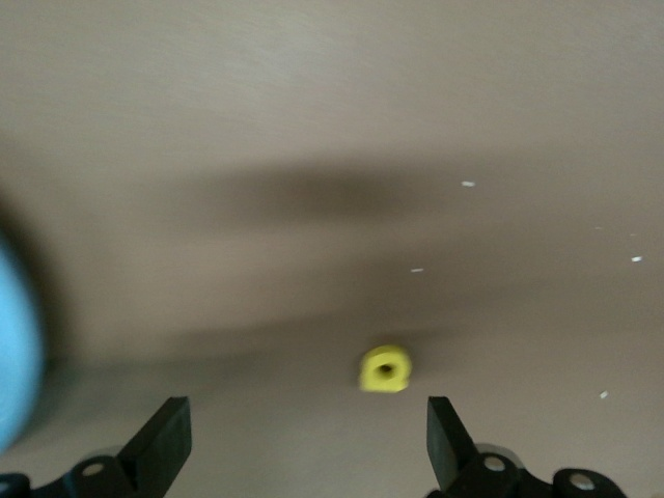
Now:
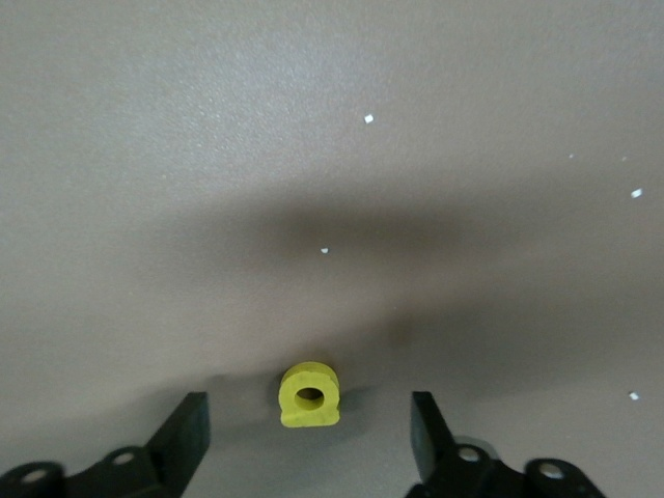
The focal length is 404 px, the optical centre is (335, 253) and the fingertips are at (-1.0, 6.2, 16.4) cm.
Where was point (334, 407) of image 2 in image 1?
[402, 379]
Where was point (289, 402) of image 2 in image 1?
[368, 374]
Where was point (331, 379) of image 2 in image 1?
[402, 360]
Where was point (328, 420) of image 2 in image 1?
[396, 387]
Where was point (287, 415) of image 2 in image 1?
[366, 382]
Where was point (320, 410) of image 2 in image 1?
[391, 380]
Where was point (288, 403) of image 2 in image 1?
[368, 374]
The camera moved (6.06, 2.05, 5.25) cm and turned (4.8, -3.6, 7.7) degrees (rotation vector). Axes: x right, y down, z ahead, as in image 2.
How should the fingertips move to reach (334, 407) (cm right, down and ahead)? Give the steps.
Same point in image 1: (402, 379)
Lens distortion: small
Corrected for the turn = (402, 379) rotated by (-4.8, 3.6, -7.7) degrees = (450, 407)
Parallax in x = 450 - 334 = 116 px
Pixels from centre = 450 - 335 = 115 px
Depth = (focal length × move right - pixels from centre × move ahead) / parallax = (404 × 6.06 - 115 × 5.25) / 116 = (2448.24 - 603.75) / 116 = 1844.49 / 116 = 15.9 cm
Right of the camera = (x - centre x) × depth / focal length = (334 - 335) × 15.9 / 404 = 0.0 cm
Down from the camera = (y - centre y) × depth / focal length = (407 - 253) × 15.9 / 404 = 6.1 cm
Offset = (right, down, depth) - fingertips = (0.0, 6.1, 15.9) - (-1.0, 6.2, 16.4) = (1.0, -0.1, -0.5) cm
Between the fingers? yes
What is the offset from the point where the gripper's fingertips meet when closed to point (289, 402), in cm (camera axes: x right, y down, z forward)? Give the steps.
Same point in image 1: (368, 374)
Lens distortion: small
Corrected for the turn = (368, 374) rotated by (-4.8, 3.6, -7.7) degrees = (414, 406)
Parallax in x = 414 - 289 = 125 px
Pixels from centre = 414 - 335 = 79 px
Depth = (focal length × move right - pixels from centre × move ahead) / parallax = (404 × 6.06 - 79 × 5.25) / 125 = (2448.24 - 414.75) / 125 = 2033.49 / 125 = 16.3 cm
Right of the camera = (x - centre x) × depth / focal length = (289 - 335) × 16.3 / 404 = -1.9 cm
Down from the camera = (y - centre y) × depth / focal length = (402 - 253) × 16.3 / 404 = 6.0 cm
Offset = (right, down, depth) - fingertips = (-1.9, 6.0, 16.3) - (-1.0, 6.2, 16.4) = (-0.9, -0.2, -0.1) cm
Between the fingers? yes
